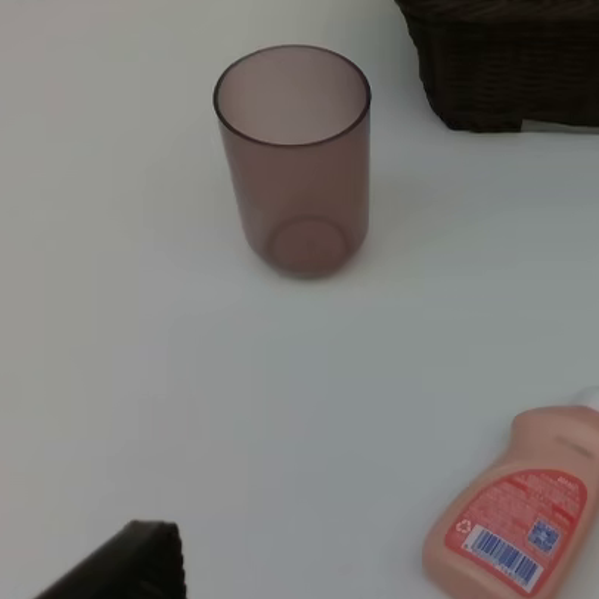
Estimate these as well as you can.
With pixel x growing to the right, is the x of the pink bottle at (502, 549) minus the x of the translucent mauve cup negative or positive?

Positive.

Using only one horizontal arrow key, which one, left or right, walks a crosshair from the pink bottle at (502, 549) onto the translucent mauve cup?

Left.

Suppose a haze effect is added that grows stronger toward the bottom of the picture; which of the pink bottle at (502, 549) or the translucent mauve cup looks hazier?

The pink bottle.

